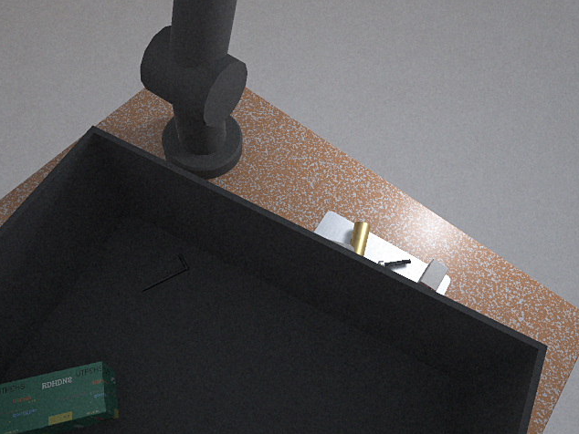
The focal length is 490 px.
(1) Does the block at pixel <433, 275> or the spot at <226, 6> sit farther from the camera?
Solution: the block at pixel <433, 275>
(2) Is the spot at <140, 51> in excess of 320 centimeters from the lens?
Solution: no
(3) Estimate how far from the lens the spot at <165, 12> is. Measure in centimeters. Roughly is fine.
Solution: approximately 236 centimeters
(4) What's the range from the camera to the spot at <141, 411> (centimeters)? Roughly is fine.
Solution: approximately 68 centimeters
